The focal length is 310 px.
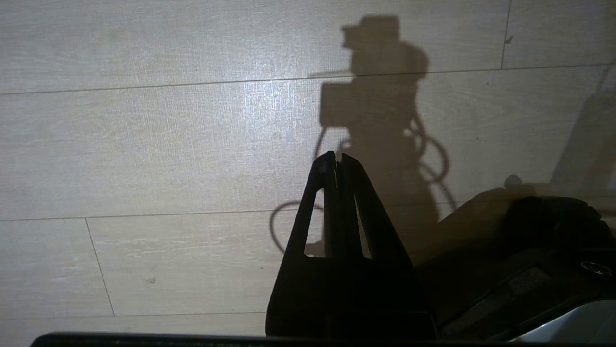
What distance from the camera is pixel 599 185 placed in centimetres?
47.6

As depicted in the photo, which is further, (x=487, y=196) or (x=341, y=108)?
(x=487, y=196)

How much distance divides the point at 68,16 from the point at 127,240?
1.097 feet

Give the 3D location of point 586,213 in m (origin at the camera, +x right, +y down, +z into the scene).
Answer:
(0.347, 0.049, 0.389)

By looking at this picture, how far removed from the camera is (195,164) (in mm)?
471

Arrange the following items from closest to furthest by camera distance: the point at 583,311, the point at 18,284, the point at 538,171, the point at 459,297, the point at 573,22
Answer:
the point at 583,311
the point at 459,297
the point at 573,22
the point at 538,171
the point at 18,284

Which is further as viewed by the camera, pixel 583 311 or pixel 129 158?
pixel 129 158

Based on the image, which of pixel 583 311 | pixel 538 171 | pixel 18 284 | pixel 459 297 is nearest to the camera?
pixel 583 311

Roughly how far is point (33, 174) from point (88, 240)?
0.130 metres

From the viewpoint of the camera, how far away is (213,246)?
1.686ft

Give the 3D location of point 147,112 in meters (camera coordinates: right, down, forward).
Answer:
(-0.232, -0.090, 0.448)

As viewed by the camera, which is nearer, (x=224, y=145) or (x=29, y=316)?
(x=224, y=145)

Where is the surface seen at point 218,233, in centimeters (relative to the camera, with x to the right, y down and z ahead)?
(-14.7, 9.4, 50.7)

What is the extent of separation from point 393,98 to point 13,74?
534mm

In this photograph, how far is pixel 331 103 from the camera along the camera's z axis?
44.2 cm

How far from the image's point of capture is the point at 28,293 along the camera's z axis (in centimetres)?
55.4

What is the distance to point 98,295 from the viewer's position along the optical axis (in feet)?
1.805

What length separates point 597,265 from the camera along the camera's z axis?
29.4 centimetres

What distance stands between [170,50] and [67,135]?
208 mm

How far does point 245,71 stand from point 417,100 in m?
0.242

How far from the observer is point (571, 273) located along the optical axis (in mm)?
278

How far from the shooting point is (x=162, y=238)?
20.14 inches

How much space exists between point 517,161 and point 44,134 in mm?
708
